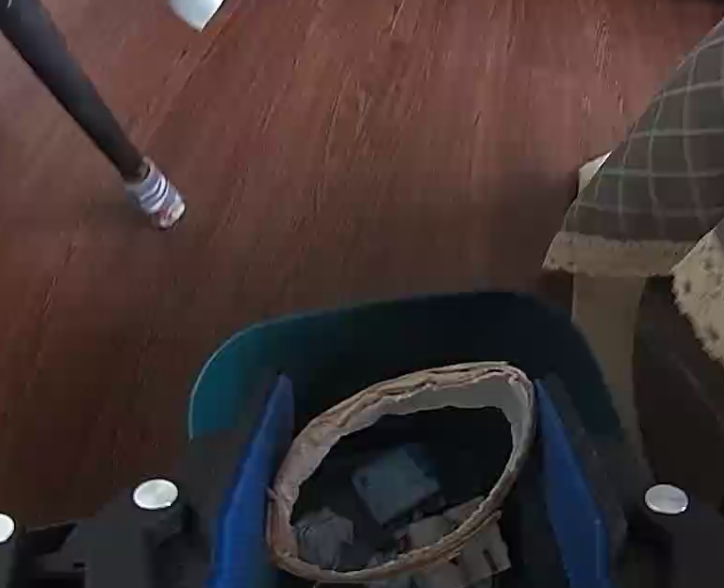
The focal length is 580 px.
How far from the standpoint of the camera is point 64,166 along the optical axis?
0.72m

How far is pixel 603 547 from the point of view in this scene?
70 mm

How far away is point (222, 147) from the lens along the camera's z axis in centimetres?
73.9

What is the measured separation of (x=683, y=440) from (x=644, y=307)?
0.13 m

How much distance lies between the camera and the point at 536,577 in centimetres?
43.9

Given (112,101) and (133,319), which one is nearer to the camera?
(133,319)

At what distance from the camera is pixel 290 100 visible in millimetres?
780

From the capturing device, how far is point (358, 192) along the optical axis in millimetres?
705

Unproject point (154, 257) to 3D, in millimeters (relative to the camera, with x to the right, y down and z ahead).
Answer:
(-247, -39, 657)

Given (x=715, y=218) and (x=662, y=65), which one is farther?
(x=662, y=65)

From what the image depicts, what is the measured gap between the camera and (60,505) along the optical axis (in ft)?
1.70

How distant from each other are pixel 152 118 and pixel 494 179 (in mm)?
486

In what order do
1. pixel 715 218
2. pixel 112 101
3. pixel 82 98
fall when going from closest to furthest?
pixel 715 218
pixel 82 98
pixel 112 101

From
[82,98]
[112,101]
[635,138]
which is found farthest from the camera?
[112,101]

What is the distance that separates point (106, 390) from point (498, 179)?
53.6cm

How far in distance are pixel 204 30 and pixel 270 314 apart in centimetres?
53.4

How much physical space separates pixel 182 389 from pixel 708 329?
49.5cm

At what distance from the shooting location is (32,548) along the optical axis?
2.72 inches

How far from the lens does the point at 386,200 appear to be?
2.298 feet

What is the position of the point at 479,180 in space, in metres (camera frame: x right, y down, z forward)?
(0.149, -0.144, 0.717)

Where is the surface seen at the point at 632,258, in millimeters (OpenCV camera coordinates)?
(237, -28, 470)

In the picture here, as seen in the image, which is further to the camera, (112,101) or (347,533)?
(112,101)

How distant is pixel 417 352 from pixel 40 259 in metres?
0.53
